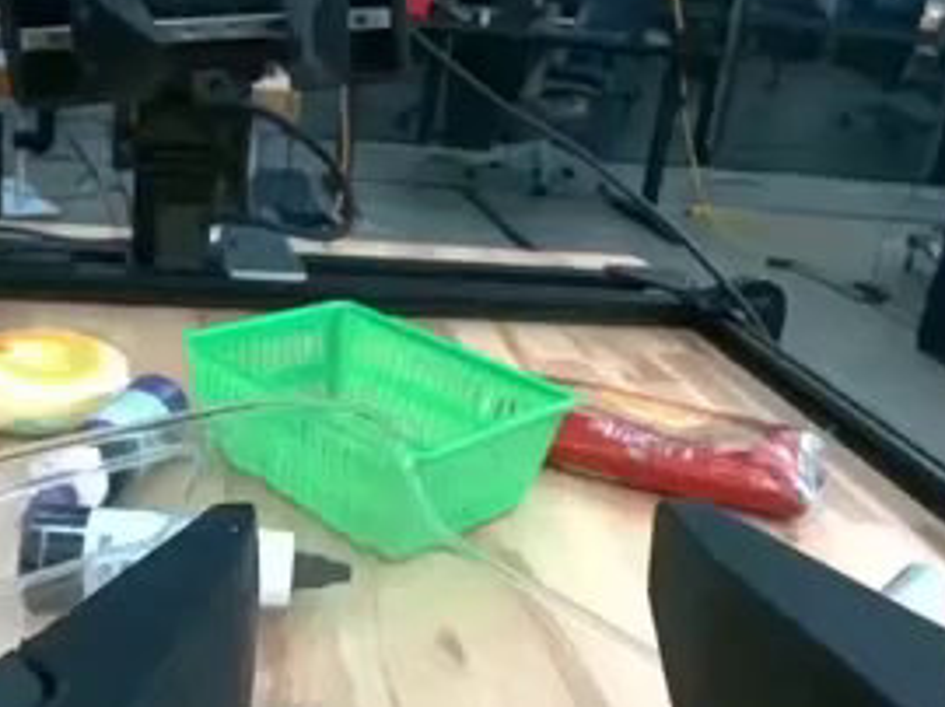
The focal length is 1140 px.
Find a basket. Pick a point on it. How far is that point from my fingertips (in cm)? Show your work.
Where the fingertips would meet: pixel (482, 560), depth ~ 10.9 cm
Basket: pixel (414, 390), depth ~ 55.6 cm
Ahead = object depth - fingertip depth = 55.6 - 10.9 = 44.7 cm
Right of the fingertips ~ 1.0 cm
Down from the fingertips ~ -0.7 cm
Straight-line distance = sqrt(ahead**2 + right**2 + down**2) = sqrt(44.7**2 + 1.0**2 + (-0.7)**2) = 44.7 cm
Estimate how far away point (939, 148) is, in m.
4.935
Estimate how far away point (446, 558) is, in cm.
47.4
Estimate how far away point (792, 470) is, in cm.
55.5
